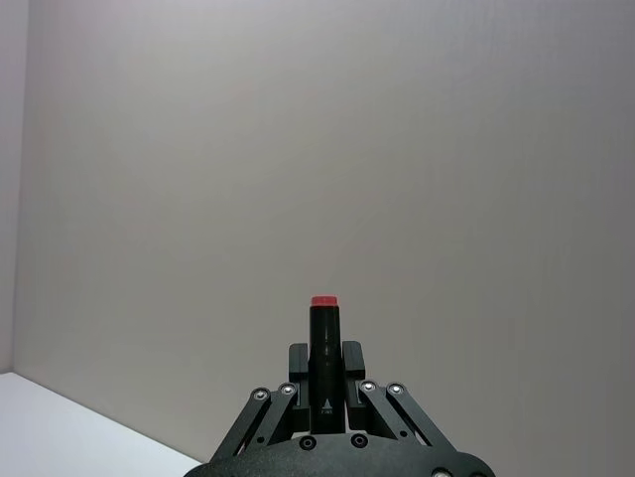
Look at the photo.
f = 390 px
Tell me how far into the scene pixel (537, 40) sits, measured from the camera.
31.6 cm.

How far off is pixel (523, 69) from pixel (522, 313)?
20.2 cm.

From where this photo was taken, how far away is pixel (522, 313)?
32.0 cm.

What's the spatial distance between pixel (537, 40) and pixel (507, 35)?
2.4 cm.

